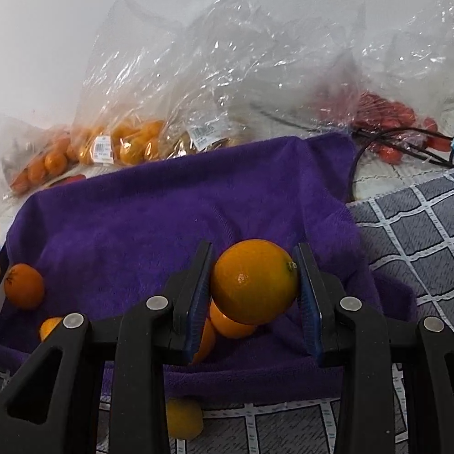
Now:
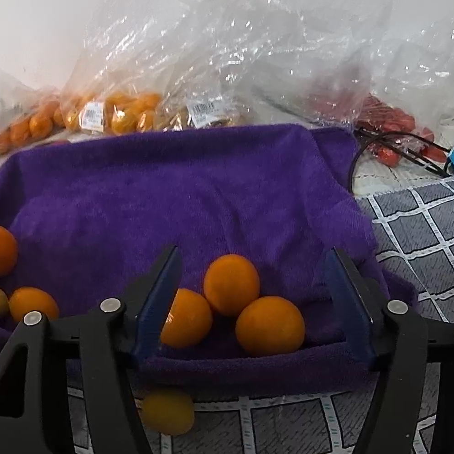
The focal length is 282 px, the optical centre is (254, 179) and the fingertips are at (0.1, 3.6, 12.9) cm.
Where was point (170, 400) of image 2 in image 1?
[180, 409]
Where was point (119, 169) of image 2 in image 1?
[131, 200]
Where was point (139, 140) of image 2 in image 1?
[146, 170]
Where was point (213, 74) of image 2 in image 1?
[206, 97]
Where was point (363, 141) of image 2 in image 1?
[363, 142]
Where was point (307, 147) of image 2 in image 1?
[303, 158]
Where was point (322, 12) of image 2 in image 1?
[296, 24]
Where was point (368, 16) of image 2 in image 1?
[345, 20]
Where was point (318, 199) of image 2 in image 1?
[313, 211]
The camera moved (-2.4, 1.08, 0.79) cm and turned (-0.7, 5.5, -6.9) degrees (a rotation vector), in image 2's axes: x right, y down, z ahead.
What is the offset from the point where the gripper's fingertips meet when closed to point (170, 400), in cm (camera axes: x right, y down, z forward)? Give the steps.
In image 1: (180, 409)
Lens distortion: too large to triangulate
Depth ≈ 9.6 cm
Right of the camera ≈ -3.9 cm
Down from the camera ≈ 10.2 cm
Offset = (right, down, depth) - fingertips = (-3.9, 10.2, 9.6) - (0.1, 3.6, 12.9) = (-4.0, 6.6, -3.3) cm
Is that point where the fingertips would close? no
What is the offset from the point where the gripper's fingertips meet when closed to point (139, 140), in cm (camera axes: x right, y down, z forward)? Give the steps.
In image 1: (146, 170)
Lens distortion: small
With the camera's turn undone = (146, 170) rotated by (0.7, -5.5, 6.9) degrees = (116, 151)
Shift in x = 116 - 139 = -23 px
Pixels from centre = 116 - 254 = -138 px
Depth = (focal length · move right - pixels from centre · move ahead) / shift = (282 · (-2.4) - (-138) · 0.79) / (-23) = (-676.8 - (-109.02)) / (-23) = -567.78 / (-23) = 24.7 cm
Right of the camera ≈ -10.7 cm
Down from the camera ≈ -3.6 cm
Offset = (right, down, depth) - fingertips = (-10.7, -3.6, 24.7) - (0.1, 3.6, 12.9) = (-10.8, -7.2, 11.8) cm
Is that point where the fingertips would close? no
